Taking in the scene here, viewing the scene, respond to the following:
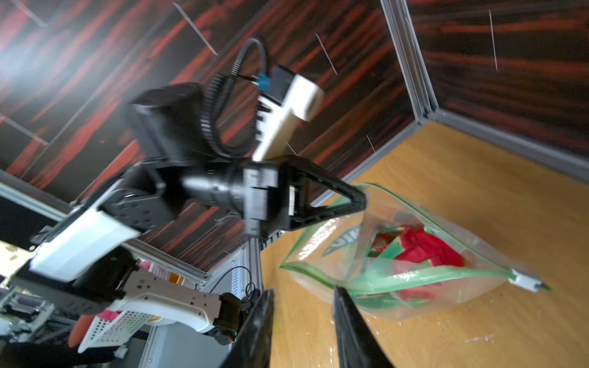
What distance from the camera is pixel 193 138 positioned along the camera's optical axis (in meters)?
0.188

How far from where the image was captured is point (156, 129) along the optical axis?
179mm

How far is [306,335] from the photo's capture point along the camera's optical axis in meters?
0.474

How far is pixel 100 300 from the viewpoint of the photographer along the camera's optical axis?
1.044 feet

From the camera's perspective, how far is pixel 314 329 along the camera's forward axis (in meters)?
0.471

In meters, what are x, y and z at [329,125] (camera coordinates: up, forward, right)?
(0.170, 0.658, 0.101)

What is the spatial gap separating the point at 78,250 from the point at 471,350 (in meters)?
0.567

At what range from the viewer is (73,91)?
1.538ft

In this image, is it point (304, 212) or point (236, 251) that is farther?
point (236, 251)

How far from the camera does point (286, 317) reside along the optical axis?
0.531 meters

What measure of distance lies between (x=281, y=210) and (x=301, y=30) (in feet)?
1.629

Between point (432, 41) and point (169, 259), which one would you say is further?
point (169, 259)

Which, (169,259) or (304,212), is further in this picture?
(169,259)

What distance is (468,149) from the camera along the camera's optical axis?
50.8cm

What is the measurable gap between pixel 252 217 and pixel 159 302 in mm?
350

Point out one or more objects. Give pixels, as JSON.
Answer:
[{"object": "dragon fruit", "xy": [420, 247]}]

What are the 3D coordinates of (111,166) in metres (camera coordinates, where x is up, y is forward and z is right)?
(0.041, 0.568, -0.517)

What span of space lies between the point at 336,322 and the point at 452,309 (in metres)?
0.392
